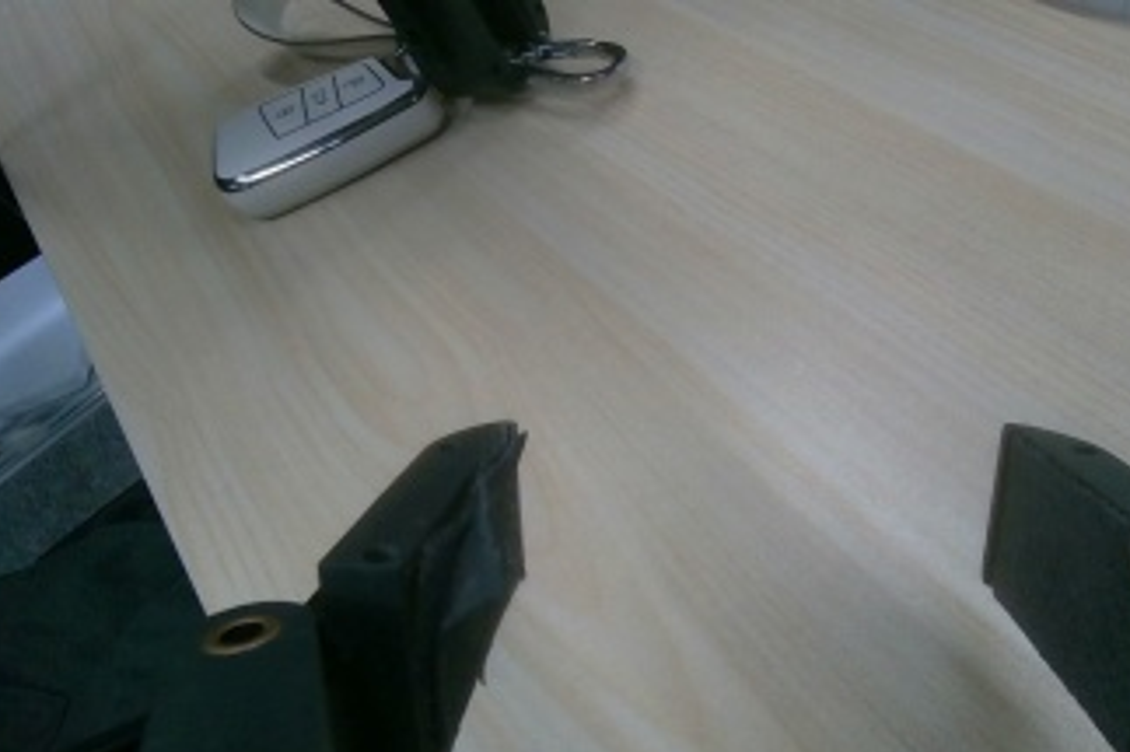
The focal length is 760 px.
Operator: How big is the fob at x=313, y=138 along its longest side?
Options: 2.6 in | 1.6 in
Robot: 2.6 in
